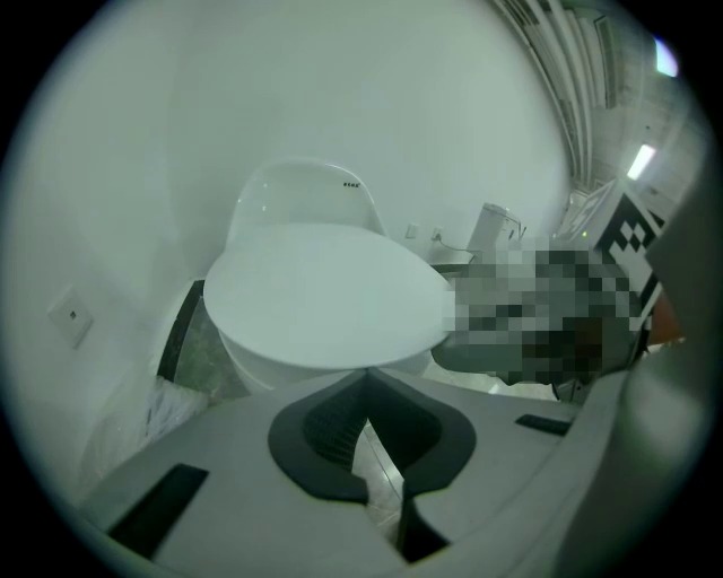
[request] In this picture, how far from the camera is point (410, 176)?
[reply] 794 mm
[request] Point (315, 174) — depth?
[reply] 402 mm
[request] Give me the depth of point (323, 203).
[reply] 435 mm
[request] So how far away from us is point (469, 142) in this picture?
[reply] 775 mm
